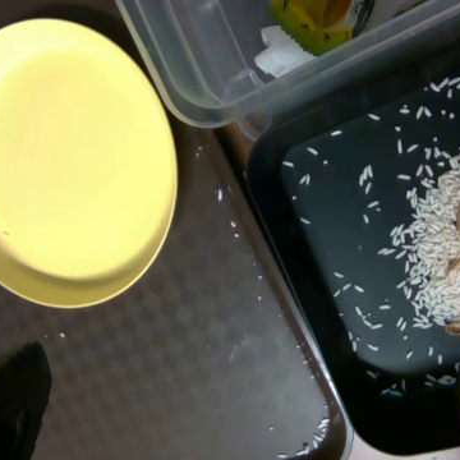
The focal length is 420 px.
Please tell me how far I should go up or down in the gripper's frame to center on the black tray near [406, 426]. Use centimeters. Down 13.9 centimeters
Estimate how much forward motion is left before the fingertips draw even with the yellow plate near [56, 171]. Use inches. 8.1 inches
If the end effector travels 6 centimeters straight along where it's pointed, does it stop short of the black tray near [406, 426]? Yes
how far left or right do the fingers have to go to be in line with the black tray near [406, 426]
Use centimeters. Right 9.5 centimeters
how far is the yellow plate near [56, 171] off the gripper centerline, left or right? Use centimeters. Left 13.4 centimeters
